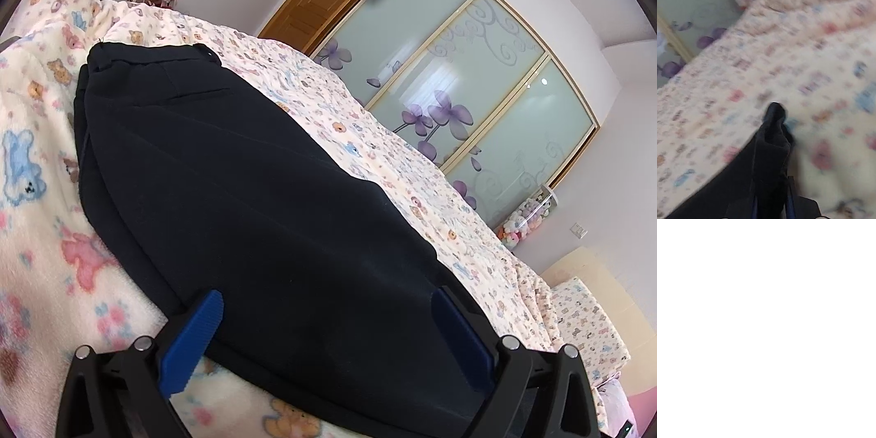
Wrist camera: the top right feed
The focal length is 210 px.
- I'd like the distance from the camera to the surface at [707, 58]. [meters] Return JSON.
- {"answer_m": 0.914}
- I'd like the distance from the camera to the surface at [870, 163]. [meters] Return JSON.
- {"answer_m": 0.149}
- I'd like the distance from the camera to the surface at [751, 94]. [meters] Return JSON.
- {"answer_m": 0.359}
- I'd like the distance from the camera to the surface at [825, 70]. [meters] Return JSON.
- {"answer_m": 0.279}
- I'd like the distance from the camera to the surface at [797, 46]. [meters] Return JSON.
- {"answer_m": 0.384}
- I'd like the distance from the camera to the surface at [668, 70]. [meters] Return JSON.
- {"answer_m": 1.976}
